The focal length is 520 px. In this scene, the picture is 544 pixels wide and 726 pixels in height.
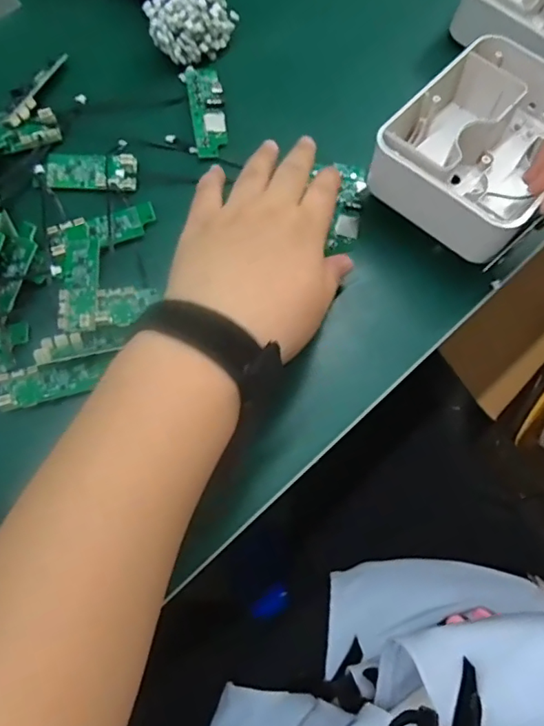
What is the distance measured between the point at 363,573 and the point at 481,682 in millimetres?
170

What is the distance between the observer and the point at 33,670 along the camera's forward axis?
17.6cm

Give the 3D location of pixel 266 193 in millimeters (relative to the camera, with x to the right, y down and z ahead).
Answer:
(-3, -96, 293)

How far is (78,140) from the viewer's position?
0.363 metres

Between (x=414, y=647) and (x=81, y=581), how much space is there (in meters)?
0.169

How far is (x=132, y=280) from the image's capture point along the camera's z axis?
342mm

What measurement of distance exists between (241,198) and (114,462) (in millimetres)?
165

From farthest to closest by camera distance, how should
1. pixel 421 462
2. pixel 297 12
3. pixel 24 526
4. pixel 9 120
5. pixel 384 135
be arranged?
pixel 421 462 > pixel 297 12 > pixel 9 120 > pixel 384 135 > pixel 24 526

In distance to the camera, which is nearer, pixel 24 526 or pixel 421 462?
pixel 24 526

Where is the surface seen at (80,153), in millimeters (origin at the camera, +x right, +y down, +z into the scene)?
(-132, -145, 359)

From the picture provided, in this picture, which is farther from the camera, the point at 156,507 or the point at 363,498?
the point at 363,498

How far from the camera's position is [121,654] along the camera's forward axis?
20.6 cm

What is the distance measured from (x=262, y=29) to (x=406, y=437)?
1.252 ft

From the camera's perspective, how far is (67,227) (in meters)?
0.342

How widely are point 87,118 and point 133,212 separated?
0.084 m

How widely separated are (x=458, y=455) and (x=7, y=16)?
53.5 cm

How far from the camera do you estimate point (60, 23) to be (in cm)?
39.3

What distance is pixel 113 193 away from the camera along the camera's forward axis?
35.3 cm

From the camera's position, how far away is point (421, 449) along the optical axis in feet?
1.703

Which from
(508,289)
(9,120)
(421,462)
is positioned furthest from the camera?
(508,289)

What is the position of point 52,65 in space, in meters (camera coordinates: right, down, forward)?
(-0.158, -0.214, 0.372)

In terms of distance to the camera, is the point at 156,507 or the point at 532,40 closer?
the point at 156,507

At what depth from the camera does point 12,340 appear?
0.324 m
